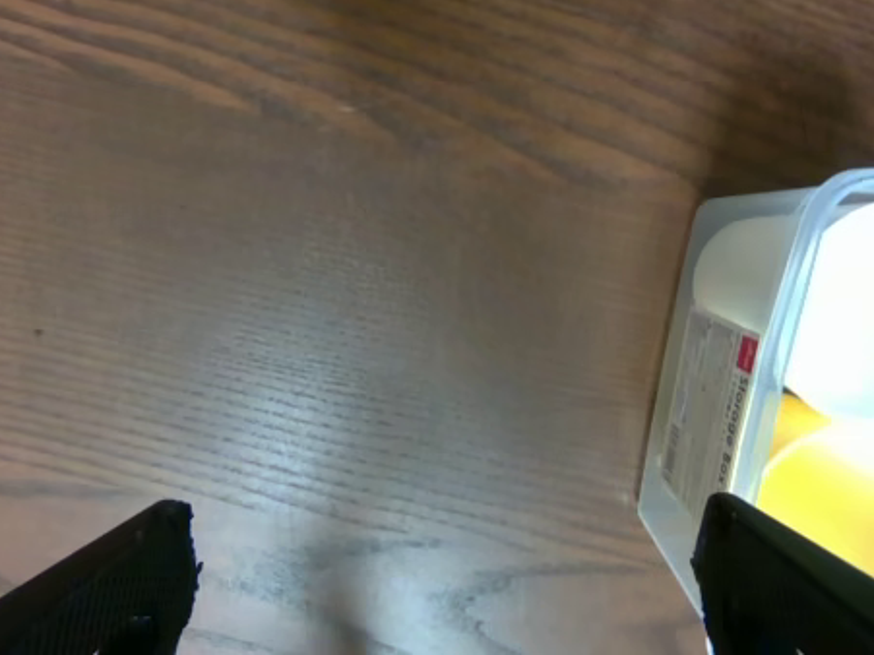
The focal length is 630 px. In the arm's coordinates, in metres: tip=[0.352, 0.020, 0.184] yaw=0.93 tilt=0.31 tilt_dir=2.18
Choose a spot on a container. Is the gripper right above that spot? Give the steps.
Container: at (723, 367)
Going straight down, the gripper lands at: (387, 311)
Offset right in the picture ≈ 0.126 m
Offset up in the picture ≈ -0.011 m
Picture right, in the arm's axes = (cos(yaw), sin(yaw)) = (cos(0.93), sin(0.93)) = (0.598, 0.802)
Picture up, in the arm's axes = (-sin(yaw), cos(yaw)) = (-0.802, 0.598)
Move = offset right × picture right + offset up × picture up = 0.126 × (0.598, 0.802) + (-0.011) × (-0.802, 0.598) = (0.084, 0.094) m
Goal = tip + move = (0.352, 0.020) + (0.084, 0.094) = (0.436, 0.114) m
Length of the move = √(0.084² + 0.094²) = 0.126 m
Lined up (within 0.02 m)? 0.126 ≥ 0.02, so no
